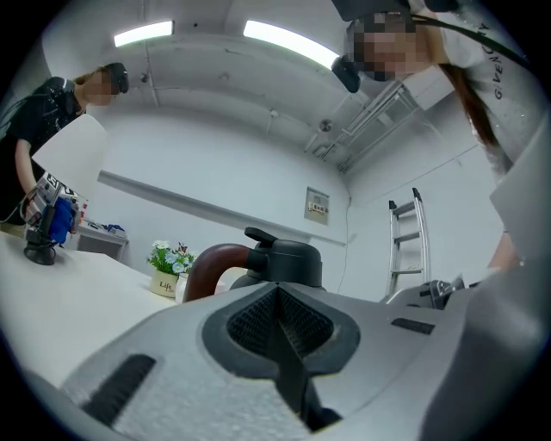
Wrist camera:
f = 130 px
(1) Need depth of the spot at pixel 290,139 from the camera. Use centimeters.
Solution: approximately 224.1 cm
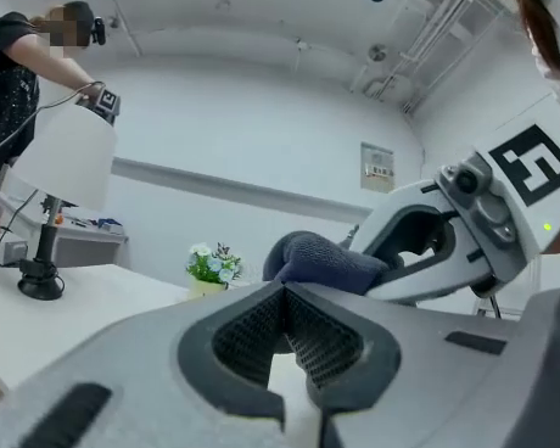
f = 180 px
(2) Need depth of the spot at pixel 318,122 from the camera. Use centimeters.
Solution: approximately 183.3 cm
